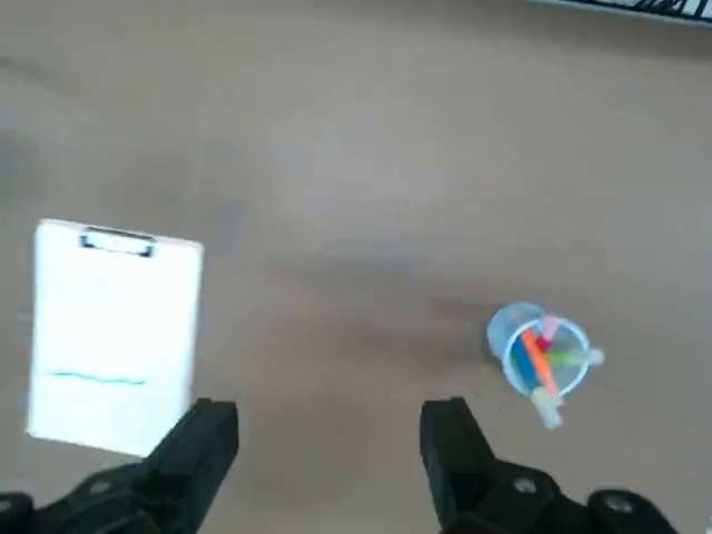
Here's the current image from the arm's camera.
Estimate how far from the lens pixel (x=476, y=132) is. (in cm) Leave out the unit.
51.9
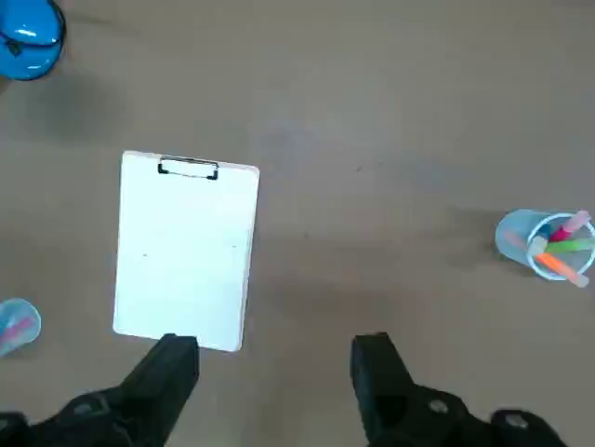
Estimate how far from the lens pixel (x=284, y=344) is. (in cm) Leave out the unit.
60.6
